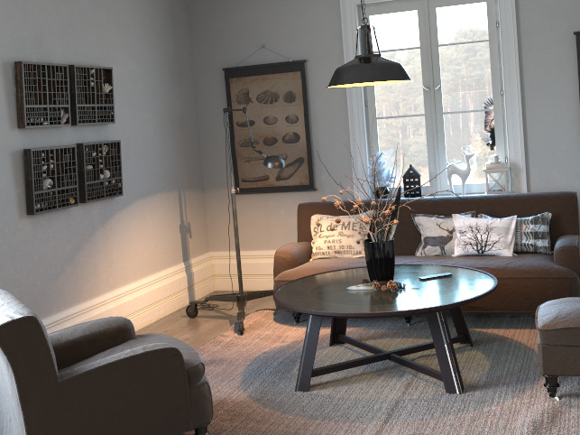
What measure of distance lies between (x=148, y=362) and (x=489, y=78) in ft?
13.2

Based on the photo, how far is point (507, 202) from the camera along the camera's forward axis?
5.84 m

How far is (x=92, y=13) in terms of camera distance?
5769 millimetres

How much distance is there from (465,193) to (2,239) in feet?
11.9

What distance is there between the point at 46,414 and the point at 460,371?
7.55 ft

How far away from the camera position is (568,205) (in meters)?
5.68

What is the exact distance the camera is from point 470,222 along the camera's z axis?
5665 millimetres

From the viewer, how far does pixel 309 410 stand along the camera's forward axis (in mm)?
4151

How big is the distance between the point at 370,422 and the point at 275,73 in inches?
149

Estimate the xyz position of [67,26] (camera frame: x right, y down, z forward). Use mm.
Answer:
(-1535, -1315, 5488)

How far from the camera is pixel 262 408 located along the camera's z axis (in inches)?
167

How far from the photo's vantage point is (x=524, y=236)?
18.4 feet

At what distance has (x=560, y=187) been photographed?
6264mm

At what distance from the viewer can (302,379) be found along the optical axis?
14.6 feet

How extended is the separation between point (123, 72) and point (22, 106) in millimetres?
1291

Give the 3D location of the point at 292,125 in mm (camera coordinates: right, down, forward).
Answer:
(24, -798, 6931)

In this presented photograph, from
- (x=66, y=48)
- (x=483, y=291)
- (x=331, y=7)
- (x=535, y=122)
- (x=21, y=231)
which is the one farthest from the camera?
(x=331, y=7)

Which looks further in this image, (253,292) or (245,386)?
(253,292)

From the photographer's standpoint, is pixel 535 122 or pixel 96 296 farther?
pixel 535 122

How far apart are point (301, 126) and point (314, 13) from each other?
975 mm

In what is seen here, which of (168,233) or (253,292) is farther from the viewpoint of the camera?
(168,233)

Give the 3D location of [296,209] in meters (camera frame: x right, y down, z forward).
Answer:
(0.06, -0.07, 7.07)

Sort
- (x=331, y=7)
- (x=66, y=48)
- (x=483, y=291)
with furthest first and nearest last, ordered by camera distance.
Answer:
(x=331, y=7)
(x=66, y=48)
(x=483, y=291)
